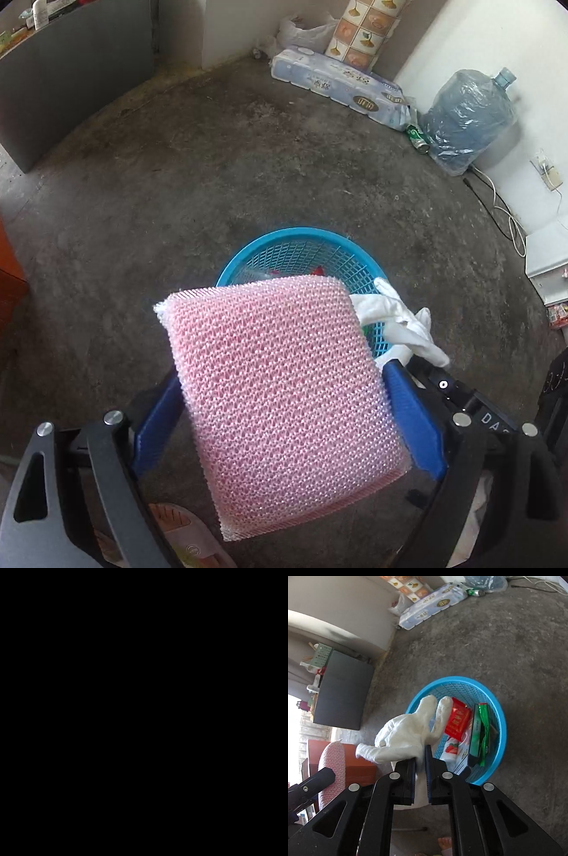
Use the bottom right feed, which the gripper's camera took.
- How much distance separates the camera from the spot at column 440, row 609 (inches)?
= 25.9
- How much distance separates the camera from the green wrapper located at column 484, row 731 (inches)?
= 9.4
- How much distance separates the camera from the white cloth glove located at column 409, row 732 (inches)?
= 4.9
- How much distance separates the camera from the spot at column 385, row 738 (inches)?
= 4.8
